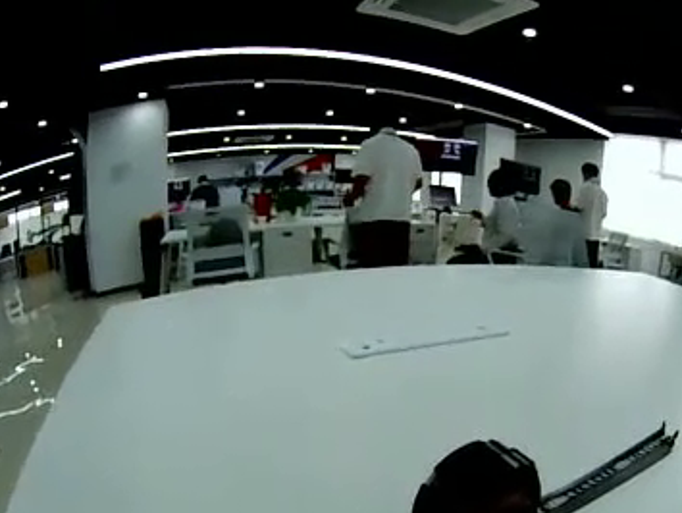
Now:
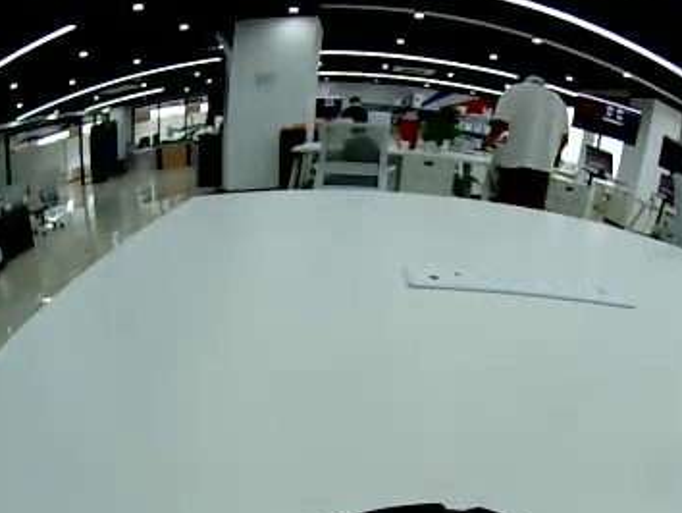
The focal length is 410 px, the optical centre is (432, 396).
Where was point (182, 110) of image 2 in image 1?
[38, 212]
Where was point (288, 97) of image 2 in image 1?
[142, 186]
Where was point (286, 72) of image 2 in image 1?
[138, 160]
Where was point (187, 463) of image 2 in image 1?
[290, 500]
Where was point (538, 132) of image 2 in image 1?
[393, 182]
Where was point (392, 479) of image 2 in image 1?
[419, 471]
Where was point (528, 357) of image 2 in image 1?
[458, 387]
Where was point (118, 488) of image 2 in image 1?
out of view
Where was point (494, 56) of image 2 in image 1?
[329, 112]
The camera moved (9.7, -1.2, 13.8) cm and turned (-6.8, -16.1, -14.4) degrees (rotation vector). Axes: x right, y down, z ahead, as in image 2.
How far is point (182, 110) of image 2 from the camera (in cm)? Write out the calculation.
Same point in image 1: (38, 212)
Lens distortion: too large to triangulate
Depth by eye ~ 409.1 cm
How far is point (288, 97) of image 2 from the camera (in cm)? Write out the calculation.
Same point in image 1: (142, 186)
Lens distortion: too large to triangulate
Depth by eye ~ 407.6 cm
